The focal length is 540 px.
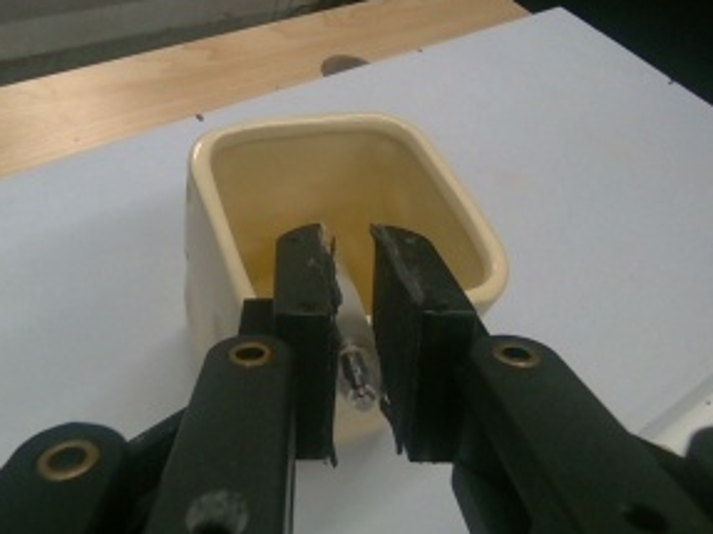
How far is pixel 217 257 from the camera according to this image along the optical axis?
5.63 inches

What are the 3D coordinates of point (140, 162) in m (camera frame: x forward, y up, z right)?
(0.295, 0.060, -0.123)

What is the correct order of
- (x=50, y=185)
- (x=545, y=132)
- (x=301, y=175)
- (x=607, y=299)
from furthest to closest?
1. (x=545, y=132)
2. (x=607, y=299)
3. (x=50, y=185)
4. (x=301, y=175)

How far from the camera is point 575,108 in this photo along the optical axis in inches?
17.20

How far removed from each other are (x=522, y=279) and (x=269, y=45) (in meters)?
0.271

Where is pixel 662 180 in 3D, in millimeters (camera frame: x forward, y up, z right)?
(407, 62, 214)

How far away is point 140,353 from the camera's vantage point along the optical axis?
229mm

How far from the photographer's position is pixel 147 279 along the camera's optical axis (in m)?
0.252

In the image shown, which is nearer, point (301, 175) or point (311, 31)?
point (301, 175)

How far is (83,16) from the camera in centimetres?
145.3

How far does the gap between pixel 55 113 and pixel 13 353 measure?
185mm

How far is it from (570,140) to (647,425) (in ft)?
0.704

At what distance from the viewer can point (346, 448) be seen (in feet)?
0.753

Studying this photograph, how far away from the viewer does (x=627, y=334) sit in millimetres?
310

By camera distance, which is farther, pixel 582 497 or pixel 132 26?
pixel 132 26

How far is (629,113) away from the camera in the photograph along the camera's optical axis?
0.452 metres

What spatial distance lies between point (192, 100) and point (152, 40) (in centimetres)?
130.9

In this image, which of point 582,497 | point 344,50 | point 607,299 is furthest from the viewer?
point 344,50

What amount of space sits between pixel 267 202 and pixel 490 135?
0.241 meters

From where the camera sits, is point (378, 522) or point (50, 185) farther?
point (50, 185)

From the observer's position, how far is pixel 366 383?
91 millimetres

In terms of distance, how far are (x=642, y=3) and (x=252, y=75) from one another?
0.549 m

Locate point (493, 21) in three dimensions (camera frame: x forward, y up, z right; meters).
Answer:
(0.537, 0.238, 0.130)
